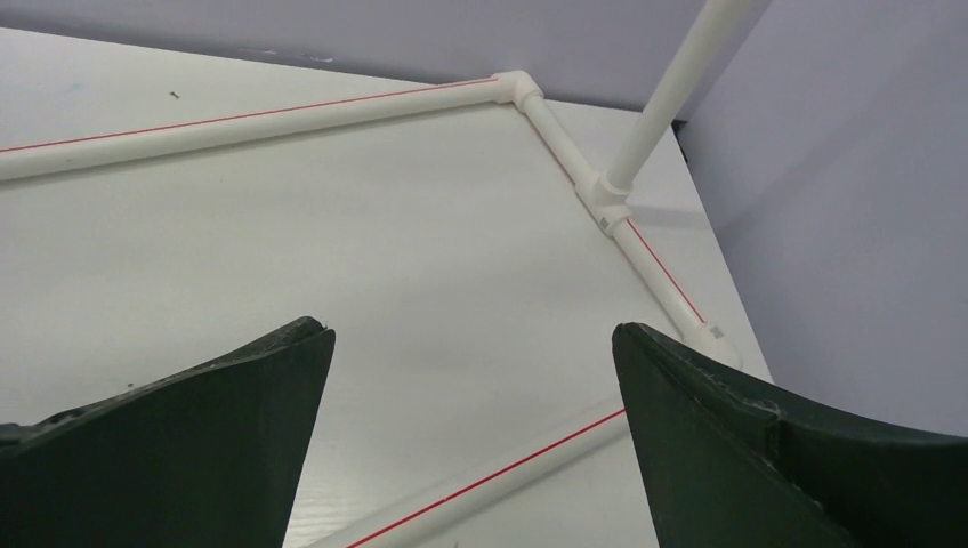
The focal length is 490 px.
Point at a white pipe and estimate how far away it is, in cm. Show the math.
Location: (425, 513)
Opposite edges: (465, 471), (482, 507)
Size in pixels = sqrt((482 - 465)^2 + (507 - 471)^2) = 40 px
Actual size ≈ 2.6 cm
Depth = focal length * actual size / size in pixels = 490 * 2.6 / 40 = 31.9 cm
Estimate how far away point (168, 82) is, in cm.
49.1
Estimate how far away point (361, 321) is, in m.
0.397
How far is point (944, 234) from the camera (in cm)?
36.4
